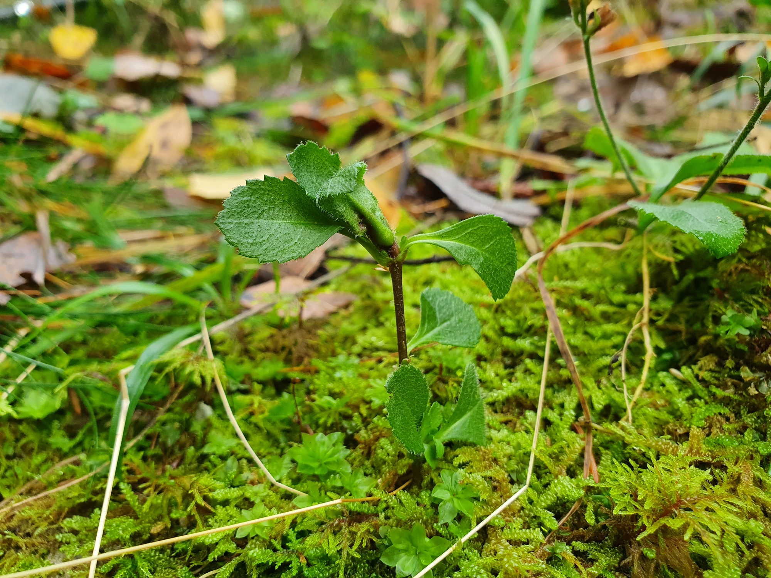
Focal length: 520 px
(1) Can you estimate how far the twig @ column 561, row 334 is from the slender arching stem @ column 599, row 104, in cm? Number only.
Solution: 6
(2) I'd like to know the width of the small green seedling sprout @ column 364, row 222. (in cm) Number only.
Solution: 6
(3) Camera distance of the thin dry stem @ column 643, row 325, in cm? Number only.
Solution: 13
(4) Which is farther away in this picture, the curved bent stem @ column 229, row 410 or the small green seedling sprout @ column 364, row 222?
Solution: curved bent stem
